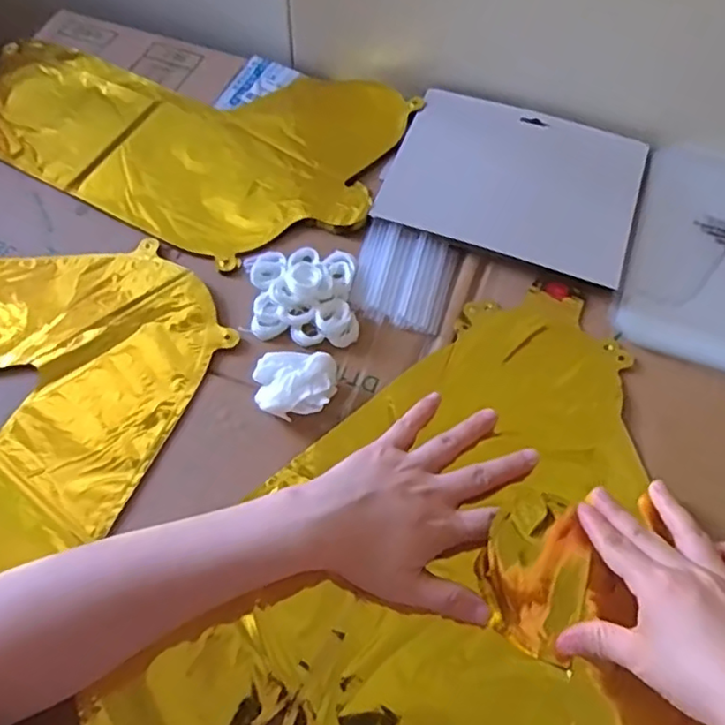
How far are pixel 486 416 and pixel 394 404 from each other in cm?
6.2

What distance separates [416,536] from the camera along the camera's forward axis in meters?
0.370

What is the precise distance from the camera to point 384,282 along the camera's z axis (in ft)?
1.597

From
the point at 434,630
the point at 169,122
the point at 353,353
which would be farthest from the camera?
the point at 169,122

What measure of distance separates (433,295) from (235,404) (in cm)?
16.9

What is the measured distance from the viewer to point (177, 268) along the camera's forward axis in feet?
1.587

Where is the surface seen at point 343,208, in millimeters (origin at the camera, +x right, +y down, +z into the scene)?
(-15, -125, 524)

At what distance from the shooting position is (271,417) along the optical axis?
16.94 inches

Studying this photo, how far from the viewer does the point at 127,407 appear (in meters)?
0.439

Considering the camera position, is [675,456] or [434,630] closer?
[434,630]

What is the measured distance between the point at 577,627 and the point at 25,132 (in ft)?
1.960

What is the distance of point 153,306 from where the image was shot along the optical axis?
0.466 metres

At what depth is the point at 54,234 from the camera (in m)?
0.513

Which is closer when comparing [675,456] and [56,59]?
[675,456]

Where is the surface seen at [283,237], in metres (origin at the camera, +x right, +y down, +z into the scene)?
(-0.064, -0.100, 0.511)

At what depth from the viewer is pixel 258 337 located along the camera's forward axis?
0.463 m

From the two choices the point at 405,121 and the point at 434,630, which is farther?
the point at 405,121

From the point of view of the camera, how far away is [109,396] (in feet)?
1.448

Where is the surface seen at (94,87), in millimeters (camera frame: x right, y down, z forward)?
(-249, -255, 593)

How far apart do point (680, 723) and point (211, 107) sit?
582 mm

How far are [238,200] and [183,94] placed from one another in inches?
5.30

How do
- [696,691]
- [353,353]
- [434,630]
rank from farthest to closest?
[353,353] > [434,630] > [696,691]

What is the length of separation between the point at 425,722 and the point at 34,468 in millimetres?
288
